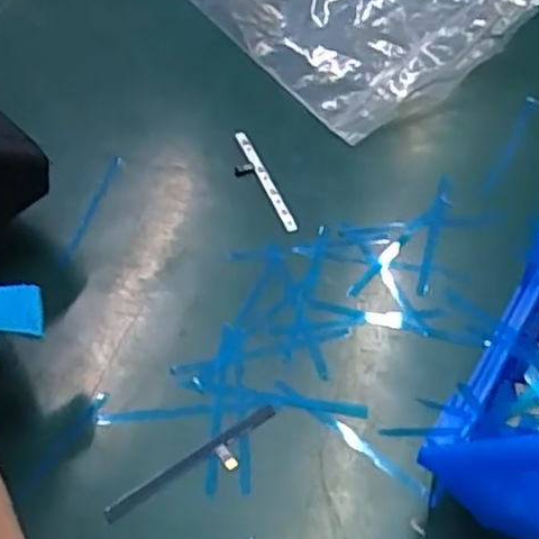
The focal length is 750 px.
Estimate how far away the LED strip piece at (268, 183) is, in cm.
30.4
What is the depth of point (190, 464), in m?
0.225
